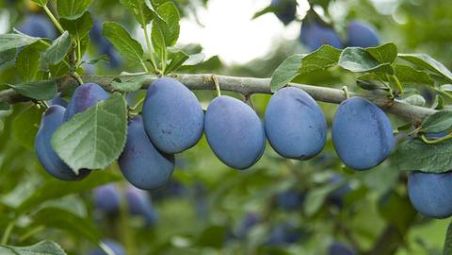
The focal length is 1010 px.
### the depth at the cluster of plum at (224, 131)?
~60.7 centimeters

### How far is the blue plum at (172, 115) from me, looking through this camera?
~60.1 centimeters

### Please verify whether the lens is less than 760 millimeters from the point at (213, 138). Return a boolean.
true

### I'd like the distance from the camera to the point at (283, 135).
~61.1 centimeters

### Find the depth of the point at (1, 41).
~61.1 centimeters

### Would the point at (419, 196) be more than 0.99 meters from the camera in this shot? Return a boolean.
false

